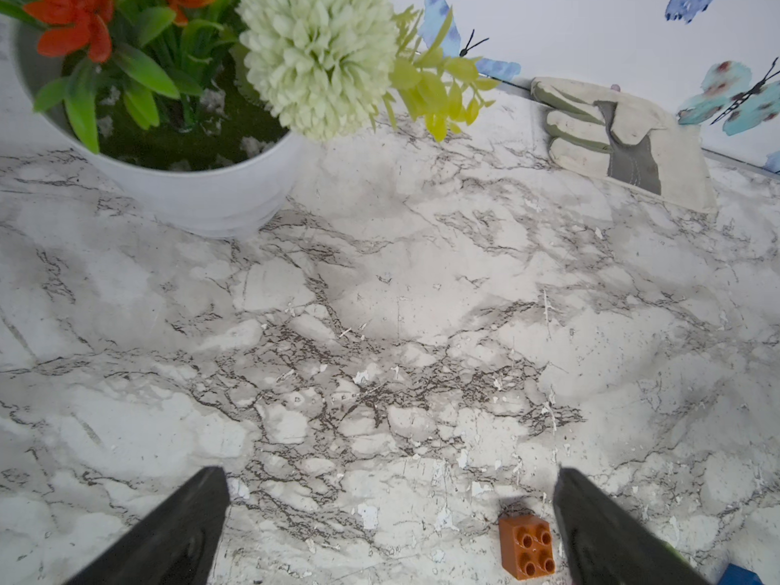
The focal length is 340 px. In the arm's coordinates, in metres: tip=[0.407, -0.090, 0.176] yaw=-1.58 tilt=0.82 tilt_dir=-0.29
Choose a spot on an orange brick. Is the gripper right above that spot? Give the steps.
Orange brick: at (527, 546)
Spot straight below the gripper: (322, 436)
Offset right in the picture ≈ 0.148 m
Offset up in the picture ≈ -0.072 m
Picture right, in the arm's axes = (cos(yaw), sin(yaw)) = (cos(-1.58), sin(-1.58)) = (-0.009, -1.000)
Picture up, in the arm's axes = (-sin(yaw), cos(yaw)) = (1.000, -0.009)
Move = offset right × picture right + offset up × picture up = 0.148 × (-0.009, -1.000) + (-0.072) × (1.000, -0.009) = (-0.073, -0.147) m
Goal = tip + move = (0.407, -0.090) + (-0.073, -0.147) = (0.334, -0.237) m
Distance to move = √((-0.073)² + (-0.147)²) = 0.164 m
Lined up (within 0.02 m)? 0.164 ≥ 0.02, so no
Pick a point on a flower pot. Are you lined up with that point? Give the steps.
Flower pot: at (191, 191)
Spot straight below the gripper: (322, 436)
Offset right in the picture ≈ -0.078 m
Offset up in the picture ≈ 0.110 m
Picture right, in the arm's axes = (cos(yaw), sin(yaw)) = (cos(-1.58), sin(-1.58)) = (-0.009, -1.000)
Picture up, in the arm's axes = (-sin(yaw), cos(yaw)) = (1.000, -0.009)
Move = offset right × picture right + offset up × picture up = -0.078 × (-0.009, -1.000) + 0.110 × (1.000, -0.009) = (0.111, 0.077) m
Goal = tip + move = (0.407, -0.090) + (0.111, 0.077) = (0.518, -0.013) m
Distance to move = √(0.111² + 0.077²) = 0.135 m
Lined up (within 0.02 m)? 0.135 ≥ 0.02, so no
